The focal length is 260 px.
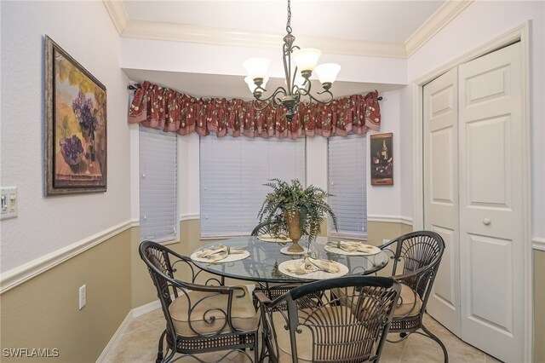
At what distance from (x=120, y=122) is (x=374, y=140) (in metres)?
2.63

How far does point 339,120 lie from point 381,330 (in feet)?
7.78

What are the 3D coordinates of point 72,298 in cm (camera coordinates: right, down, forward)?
(-112, 66, 148)

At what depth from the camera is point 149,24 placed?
234 centimetres

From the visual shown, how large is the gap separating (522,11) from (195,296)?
112 inches

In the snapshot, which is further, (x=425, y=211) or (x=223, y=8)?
(x=425, y=211)

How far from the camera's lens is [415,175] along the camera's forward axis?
8.68ft

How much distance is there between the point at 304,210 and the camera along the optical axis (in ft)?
5.91

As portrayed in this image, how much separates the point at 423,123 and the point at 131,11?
2.82 m

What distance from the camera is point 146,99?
2.60m

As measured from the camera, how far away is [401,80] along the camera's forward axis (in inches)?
110

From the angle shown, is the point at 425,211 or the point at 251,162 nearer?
the point at 425,211

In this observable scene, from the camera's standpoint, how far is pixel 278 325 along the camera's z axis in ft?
5.33

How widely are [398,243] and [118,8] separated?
117 inches

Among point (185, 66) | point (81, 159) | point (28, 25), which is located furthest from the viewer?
point (185, 66)

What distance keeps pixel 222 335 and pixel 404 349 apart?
149 cm

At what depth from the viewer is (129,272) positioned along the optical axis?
97.2 inches

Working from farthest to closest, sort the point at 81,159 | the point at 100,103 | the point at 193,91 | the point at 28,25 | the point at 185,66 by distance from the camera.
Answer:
the point at 193,91 → the point at 185,66 → the point at 100,103 → the point at 81,159 → the point at 28,25

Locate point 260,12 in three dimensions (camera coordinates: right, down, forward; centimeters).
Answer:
(-10, -139, 217)

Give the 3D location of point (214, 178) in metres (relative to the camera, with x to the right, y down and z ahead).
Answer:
(-0.73, -0.04, 3.29)

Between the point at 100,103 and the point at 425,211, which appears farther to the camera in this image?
the point at 425,211

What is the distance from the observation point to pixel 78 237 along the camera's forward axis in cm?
156

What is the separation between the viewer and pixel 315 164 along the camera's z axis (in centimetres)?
346
